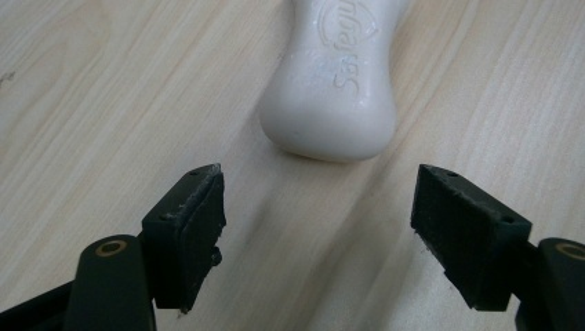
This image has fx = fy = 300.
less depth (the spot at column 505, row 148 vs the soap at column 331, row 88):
The soap at column 331, row 88
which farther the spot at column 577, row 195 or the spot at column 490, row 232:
The spot at column 577, row 195
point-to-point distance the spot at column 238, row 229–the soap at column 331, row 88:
7.0 centimeters
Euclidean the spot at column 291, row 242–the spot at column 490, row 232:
7.7 centimeters
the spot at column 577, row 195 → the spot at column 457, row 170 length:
4.9 centimeters
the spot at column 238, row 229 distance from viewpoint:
12.8 centimeters
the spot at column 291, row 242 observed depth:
12.6 centimeters
